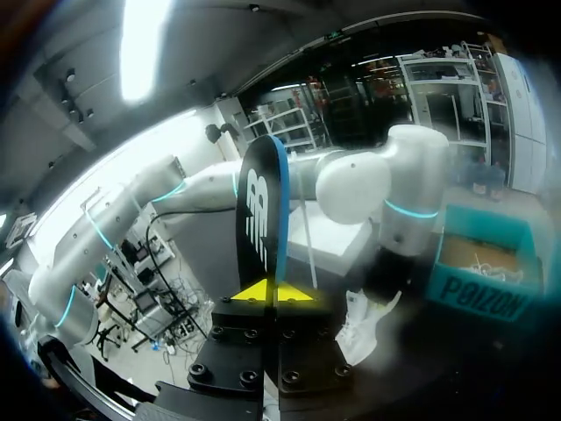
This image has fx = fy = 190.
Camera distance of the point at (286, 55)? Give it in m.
2.81 m
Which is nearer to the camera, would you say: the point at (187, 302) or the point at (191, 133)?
The point at (187, 302)
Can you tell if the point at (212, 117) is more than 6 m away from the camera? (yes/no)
No
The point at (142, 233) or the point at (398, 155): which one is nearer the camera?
The point at (398, 155)
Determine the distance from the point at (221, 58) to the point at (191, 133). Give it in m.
2.06 m
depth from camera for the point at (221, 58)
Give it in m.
2.96 m
